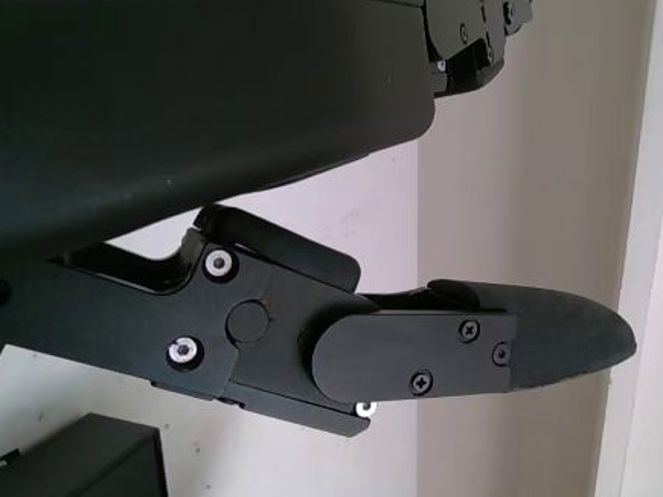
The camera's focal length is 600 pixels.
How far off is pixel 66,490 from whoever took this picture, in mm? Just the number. 195
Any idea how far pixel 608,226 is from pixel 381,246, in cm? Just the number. 19.0
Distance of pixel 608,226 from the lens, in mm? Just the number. 476
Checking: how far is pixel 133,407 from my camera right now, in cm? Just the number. 26.4
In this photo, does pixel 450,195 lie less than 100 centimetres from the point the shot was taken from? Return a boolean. true
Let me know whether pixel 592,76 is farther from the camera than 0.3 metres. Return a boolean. true
